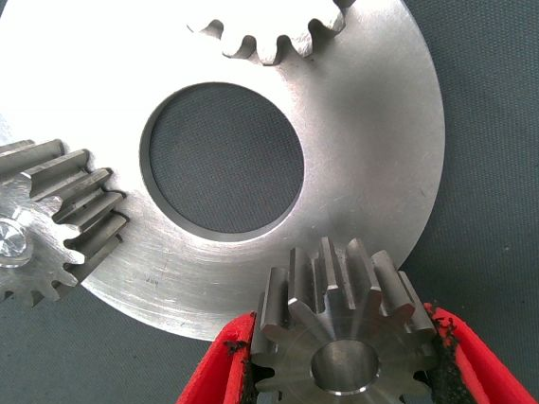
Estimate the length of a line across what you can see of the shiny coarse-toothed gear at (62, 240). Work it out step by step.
Physical size: about 4.5 cm
Endpoints: (62, 144), (62, 294)
Apparent size = 294 - 144 = 150 px
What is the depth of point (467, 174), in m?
0.125
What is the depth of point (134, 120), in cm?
10.9
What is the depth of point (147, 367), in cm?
15.1
